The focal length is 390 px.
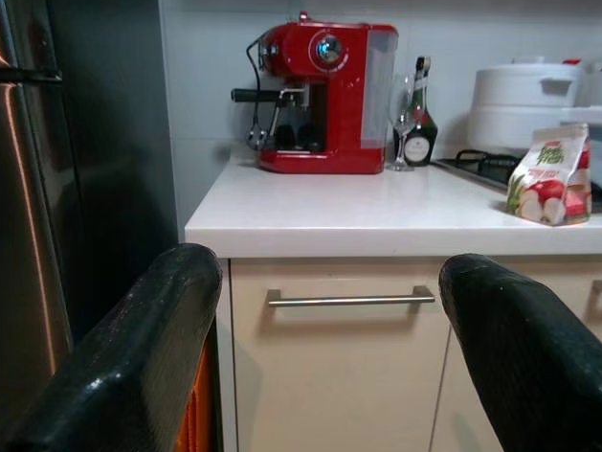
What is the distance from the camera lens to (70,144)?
1.401ft

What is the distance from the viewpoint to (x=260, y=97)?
0.79m

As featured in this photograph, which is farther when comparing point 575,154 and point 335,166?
point 335,166

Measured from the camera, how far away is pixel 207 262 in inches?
3.61

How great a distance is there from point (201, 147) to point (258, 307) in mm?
581

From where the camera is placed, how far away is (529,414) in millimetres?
65

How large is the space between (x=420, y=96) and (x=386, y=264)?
550mm

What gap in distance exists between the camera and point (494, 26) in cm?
92.0

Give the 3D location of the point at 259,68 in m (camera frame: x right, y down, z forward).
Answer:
(-0.082, -0.315, 0.776)

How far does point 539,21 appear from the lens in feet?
3.04

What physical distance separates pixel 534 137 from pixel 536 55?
60.9 centimetres

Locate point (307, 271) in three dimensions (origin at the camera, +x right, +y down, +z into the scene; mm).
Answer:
(8, 53, 456)

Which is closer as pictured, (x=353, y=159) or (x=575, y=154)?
(x=575, y=154)

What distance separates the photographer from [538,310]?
0.07 meters

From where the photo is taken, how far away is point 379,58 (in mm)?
726

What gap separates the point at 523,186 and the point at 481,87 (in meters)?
0.40

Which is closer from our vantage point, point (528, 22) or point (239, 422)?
point (239, 422)

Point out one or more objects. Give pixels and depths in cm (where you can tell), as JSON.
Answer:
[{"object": "wine glass", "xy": [401, 120]}, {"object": "dark bottle", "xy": [421, 120], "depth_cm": 86.0}, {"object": "white pot", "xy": [526, 101], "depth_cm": 74.4}]
